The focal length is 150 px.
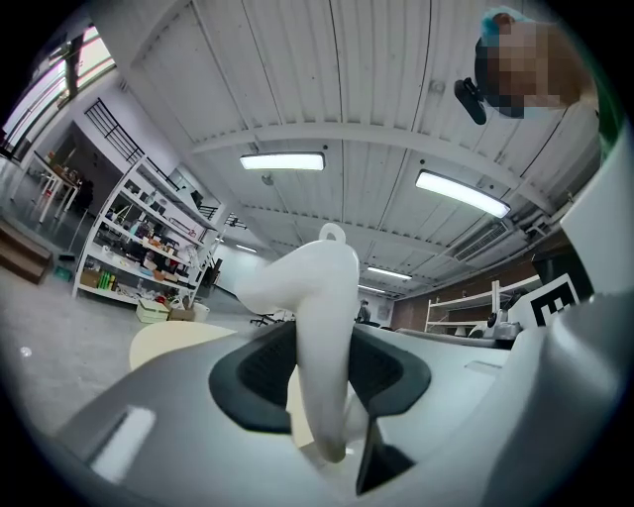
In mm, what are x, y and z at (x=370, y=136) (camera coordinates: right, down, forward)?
(543, -1108, 1184)

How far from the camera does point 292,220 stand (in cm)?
324.2

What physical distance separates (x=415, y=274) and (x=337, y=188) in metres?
3.920

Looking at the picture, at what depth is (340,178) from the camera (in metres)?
2.016

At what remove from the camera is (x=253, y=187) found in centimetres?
280.6

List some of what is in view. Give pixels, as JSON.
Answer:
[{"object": "soap dish", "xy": [326, 318]}]

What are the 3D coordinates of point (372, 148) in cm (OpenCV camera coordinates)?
(65.6, -115.9, 142.7)

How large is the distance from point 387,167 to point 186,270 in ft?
12.644

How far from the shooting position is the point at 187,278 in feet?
6.885

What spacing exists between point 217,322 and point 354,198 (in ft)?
12.546

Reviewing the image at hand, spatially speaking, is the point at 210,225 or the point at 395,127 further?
the point at 210,225

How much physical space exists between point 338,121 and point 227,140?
1.542m

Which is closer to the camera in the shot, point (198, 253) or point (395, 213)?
point (395, 213)

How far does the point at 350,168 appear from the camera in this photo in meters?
1.799

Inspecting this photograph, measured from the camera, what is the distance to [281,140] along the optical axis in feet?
5.453

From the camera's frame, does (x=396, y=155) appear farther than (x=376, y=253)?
No

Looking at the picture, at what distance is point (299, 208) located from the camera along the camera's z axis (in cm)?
305.0

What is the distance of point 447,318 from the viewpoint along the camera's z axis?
2.771 m
